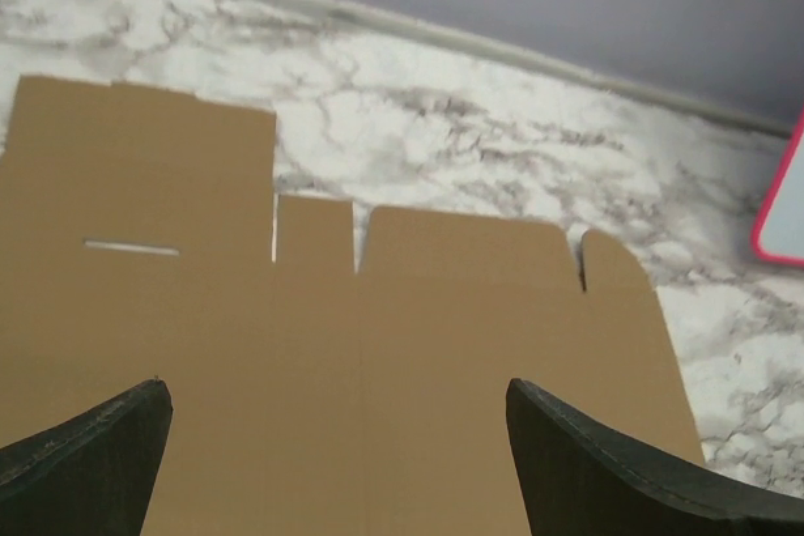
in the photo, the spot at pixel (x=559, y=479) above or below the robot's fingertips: below
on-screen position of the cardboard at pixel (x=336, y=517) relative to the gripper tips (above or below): below
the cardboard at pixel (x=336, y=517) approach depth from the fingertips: 1.6 in
